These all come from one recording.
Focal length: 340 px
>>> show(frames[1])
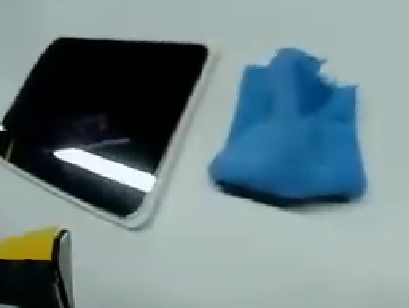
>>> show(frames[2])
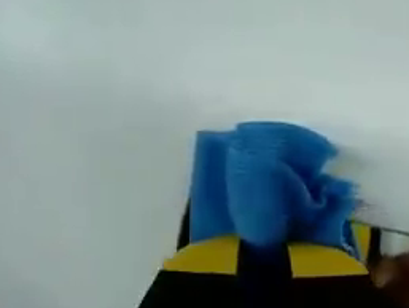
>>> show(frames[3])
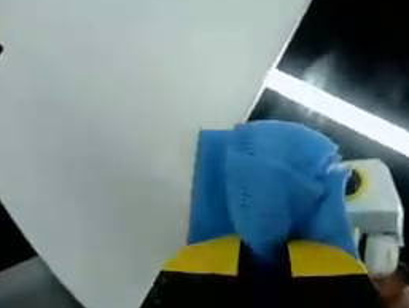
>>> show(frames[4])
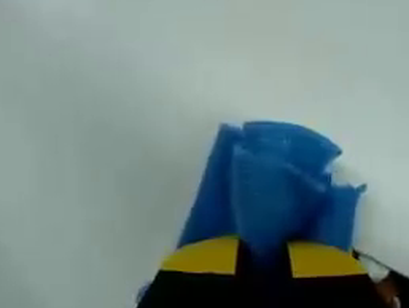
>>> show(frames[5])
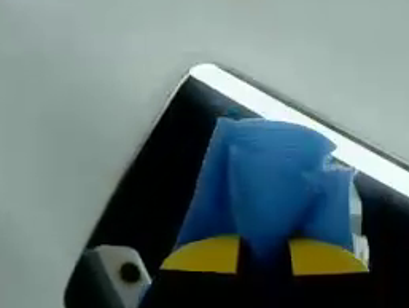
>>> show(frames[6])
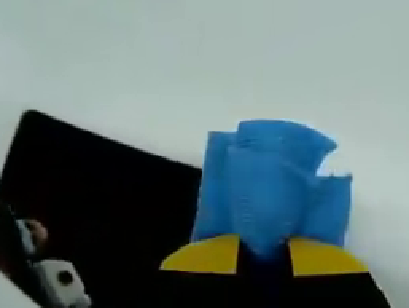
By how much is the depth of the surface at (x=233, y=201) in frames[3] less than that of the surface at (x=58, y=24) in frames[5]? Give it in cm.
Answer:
8.4 cm
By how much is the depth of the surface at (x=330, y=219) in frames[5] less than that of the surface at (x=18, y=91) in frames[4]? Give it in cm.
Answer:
10.9 cm
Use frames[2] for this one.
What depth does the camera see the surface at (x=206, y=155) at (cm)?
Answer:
12.4 cm
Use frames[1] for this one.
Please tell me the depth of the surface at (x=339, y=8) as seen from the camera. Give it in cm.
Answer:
25.1 cm
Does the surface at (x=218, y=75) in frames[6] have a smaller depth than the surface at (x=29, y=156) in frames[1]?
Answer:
yep
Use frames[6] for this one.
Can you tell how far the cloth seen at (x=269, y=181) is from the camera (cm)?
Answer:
10.1 cm
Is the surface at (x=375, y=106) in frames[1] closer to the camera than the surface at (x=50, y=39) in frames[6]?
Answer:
yep
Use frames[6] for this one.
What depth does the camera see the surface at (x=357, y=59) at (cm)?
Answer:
20.4 cm
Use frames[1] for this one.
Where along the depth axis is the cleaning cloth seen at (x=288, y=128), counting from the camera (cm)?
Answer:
19.2 cm
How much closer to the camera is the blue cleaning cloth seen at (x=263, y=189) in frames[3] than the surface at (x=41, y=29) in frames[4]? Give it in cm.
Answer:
11.5 cm
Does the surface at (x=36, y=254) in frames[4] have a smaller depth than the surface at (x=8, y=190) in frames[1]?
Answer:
yep
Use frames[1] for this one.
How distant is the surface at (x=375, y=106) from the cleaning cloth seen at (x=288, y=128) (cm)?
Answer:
6.8 cm
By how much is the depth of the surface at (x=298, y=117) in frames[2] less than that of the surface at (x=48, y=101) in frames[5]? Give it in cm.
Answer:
4.9 cm
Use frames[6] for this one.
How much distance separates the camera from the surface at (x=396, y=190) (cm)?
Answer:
17.9 cm
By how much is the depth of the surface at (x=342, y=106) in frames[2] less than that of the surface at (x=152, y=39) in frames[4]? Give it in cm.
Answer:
5.0 cm
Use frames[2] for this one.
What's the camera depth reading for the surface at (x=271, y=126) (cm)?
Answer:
10.9 cm
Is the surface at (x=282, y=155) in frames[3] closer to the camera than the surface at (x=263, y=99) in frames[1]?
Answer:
yep
